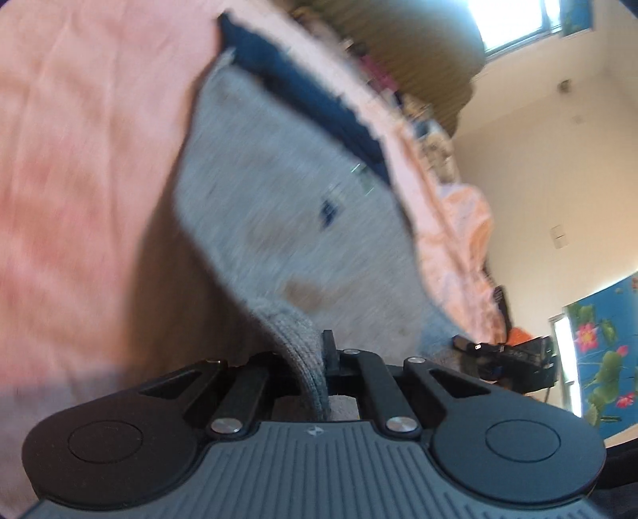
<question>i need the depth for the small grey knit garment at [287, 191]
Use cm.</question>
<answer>Its depth is about 25.9 cm.</answer>
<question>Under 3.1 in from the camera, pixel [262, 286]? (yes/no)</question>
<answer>No</answer>
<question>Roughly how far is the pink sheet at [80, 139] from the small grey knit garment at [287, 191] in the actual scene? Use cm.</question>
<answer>Roughly 17.8 cm in a straight line.</answer>
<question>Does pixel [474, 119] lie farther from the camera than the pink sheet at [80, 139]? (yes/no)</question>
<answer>Yes</answer>
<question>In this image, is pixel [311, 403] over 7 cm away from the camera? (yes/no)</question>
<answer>Yes</answer>
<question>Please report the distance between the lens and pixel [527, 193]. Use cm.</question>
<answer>Roughly 188.7 cm from the viewpoint.</answer>
